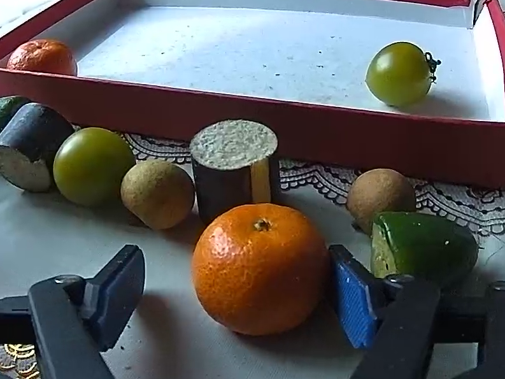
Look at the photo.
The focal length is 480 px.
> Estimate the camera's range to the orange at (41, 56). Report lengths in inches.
10.3 inches
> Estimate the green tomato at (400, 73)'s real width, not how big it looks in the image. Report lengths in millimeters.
34 millimeters
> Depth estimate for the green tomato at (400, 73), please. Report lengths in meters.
0.234 meters
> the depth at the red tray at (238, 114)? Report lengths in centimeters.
20.9 centimeters
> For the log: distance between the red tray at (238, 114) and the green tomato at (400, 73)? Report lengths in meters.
0.091 meters
